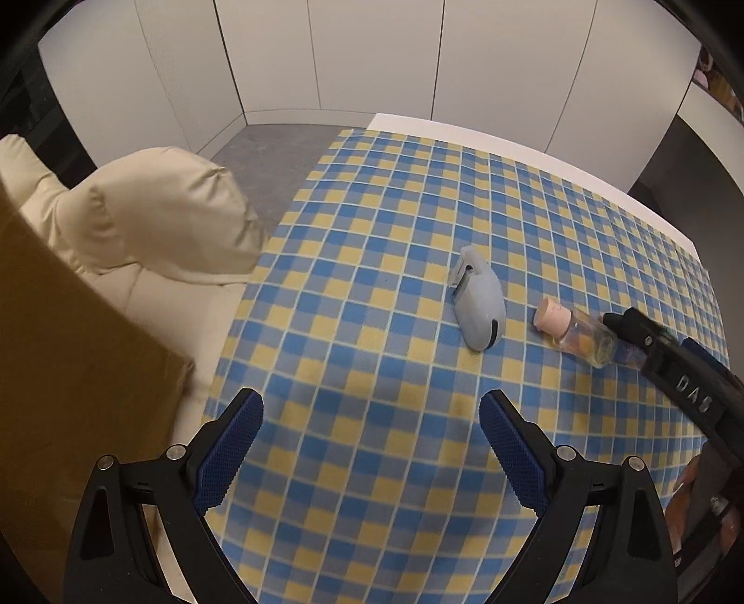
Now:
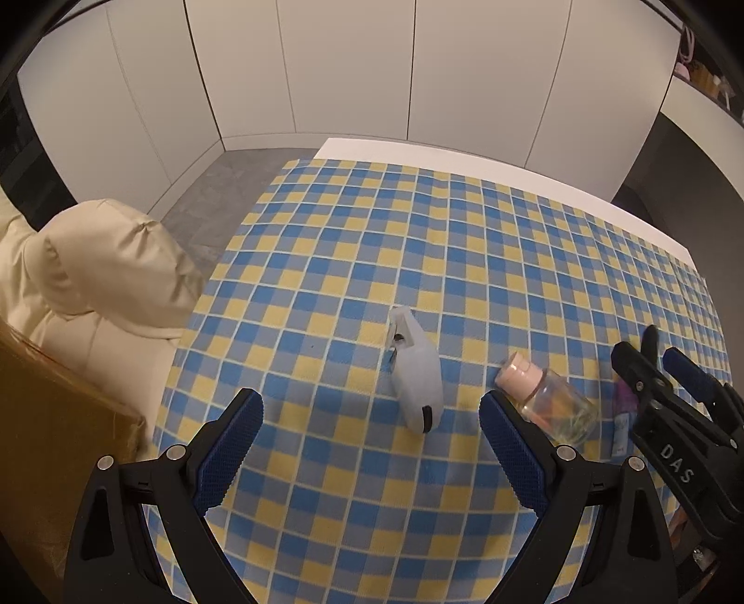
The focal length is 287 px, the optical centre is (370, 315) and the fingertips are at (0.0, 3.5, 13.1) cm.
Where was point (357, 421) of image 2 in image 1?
[427, 342]
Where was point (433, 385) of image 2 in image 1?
[498, 305]
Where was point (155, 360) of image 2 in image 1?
[207, 305]
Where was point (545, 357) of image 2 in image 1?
[571, 305]
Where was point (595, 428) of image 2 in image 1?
[612, 369]
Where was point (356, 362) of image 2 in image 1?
[425, 295]
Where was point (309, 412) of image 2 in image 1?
[386, 335]
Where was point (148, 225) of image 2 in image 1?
[220, 171]
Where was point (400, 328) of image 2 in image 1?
[468, 261]
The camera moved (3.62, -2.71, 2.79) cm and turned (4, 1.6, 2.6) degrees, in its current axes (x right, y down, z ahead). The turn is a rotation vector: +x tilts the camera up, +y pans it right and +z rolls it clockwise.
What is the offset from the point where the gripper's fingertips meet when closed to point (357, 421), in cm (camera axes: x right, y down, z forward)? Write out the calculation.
In image 1: (427, 342)
Lens distortion: small
With the camera's turn undone = (427, 342) rotated by (-4, -1.6, -2.6) degrees = (421, 360)
Parallax in x = 421 − 357 = 64 px
Pixels from centre = 421 − 370 = 51 px
Depth = (focal length × move right − pixels from centre × move ahead) / parallax = (287 × 3.62 − 51 × 2.79) / 64 = (1038.94 − 142.29) / 64 = 896.65 / 64 = 14.0 cm
Right of the camera ≈ -0.7 cm
Down from the camera ≈ 5.5 cm
Offset = (right, down, depth) − fingertips = (-0.7, 5.5, 14.0) − (0.0, 3.5, 13.1) = (-0.7, 2.0, 0.9) cm
If I closed now, would that point be between the fingertips? no
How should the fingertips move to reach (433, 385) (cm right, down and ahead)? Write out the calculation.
In image 1: (498, 305)
Lens distortion: small
With the camera's turn undone = (498, 305) rotated by (-4, -1.6, -2.6) degrees = (488, 319)
Parallax in y = 319 − 385 = -66 px
Pixels from centre = 319 − 315 = 4 px
Depth = (focal length × move down − pixels from centre × move ahead) / parallax = (287 × (-2.71) − 4 × 2.79) / (-66) = (-777.77 − 11.16) / (-66) = -788.93 / (-66) = 12.0 cm
Right of the camera ≈ 2.7 cm
Down from the camera ≈ 3.1 cm
Offset = (right, down, depth) − fingertips = (2.7, 3.1, 12.0) − (0.0, 3.5, 13.1) = (2.7, -0.4, -1.1) cm
If I closed now, would that point be between the fingertips? maybe
